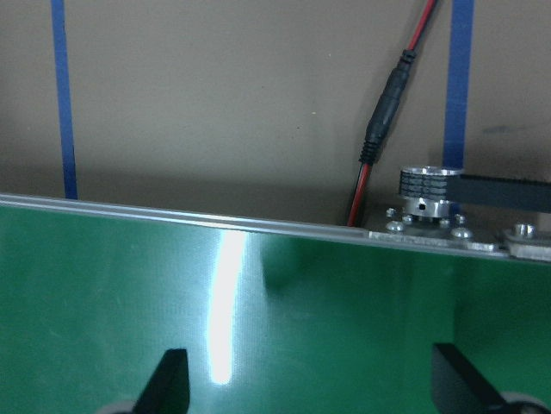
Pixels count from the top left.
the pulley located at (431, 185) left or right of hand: Right
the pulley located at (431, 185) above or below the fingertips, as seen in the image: Above
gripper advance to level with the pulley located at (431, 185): 0.6 inches
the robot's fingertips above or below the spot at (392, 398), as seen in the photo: Above
